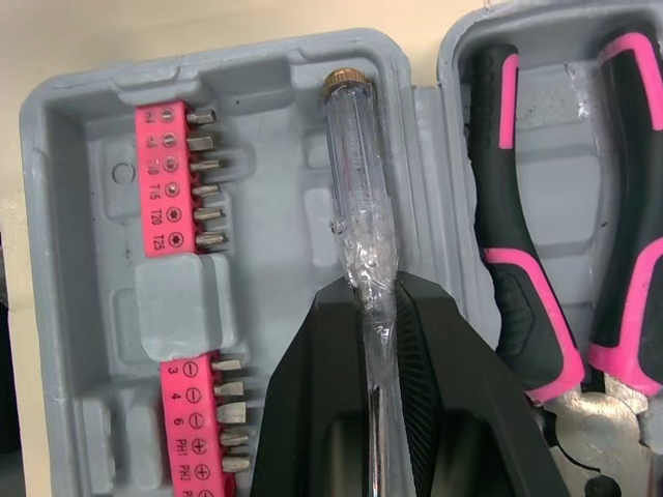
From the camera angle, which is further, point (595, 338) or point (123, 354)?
point (123, 354)

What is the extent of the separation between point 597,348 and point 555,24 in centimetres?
9.3

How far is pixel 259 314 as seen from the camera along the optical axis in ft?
0.42

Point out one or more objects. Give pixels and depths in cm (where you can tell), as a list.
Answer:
- clear plastic screwdriver [356,197]
- grey moulded plastic tool case [269,134]: 12.8 cm

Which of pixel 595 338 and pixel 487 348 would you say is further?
pixel 595 338

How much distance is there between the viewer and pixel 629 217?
11.4 cm

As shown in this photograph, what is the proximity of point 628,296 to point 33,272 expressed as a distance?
171 mm

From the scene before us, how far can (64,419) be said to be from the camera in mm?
125

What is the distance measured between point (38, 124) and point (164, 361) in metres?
0.08

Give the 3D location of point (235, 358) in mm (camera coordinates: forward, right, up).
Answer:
(128, -30, -34)

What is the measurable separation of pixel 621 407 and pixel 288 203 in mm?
110

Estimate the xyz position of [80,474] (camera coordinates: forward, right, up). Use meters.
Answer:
(0.127, -0.079, -0.071)

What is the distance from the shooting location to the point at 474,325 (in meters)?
0.12

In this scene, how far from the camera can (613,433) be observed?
11.3 cm

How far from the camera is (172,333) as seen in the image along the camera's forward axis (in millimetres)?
122

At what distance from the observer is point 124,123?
0.14 m

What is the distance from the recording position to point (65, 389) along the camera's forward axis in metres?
0.12

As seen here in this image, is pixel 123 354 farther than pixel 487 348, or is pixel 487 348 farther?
pixel 123 354
